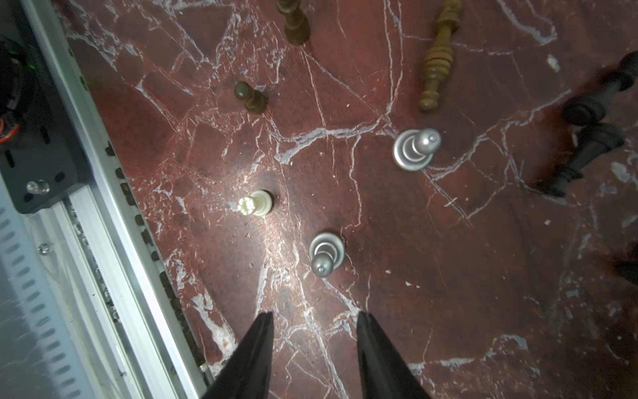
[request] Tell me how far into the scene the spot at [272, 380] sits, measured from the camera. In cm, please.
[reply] 17.4 centimeters.
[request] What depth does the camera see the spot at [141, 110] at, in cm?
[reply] 18.2 centimeters.
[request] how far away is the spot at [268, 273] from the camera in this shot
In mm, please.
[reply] 171 millimeters.
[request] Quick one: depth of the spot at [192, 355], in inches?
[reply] 7.4 inches.
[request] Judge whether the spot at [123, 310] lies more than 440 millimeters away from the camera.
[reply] No.
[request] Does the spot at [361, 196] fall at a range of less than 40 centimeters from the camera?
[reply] Yes.
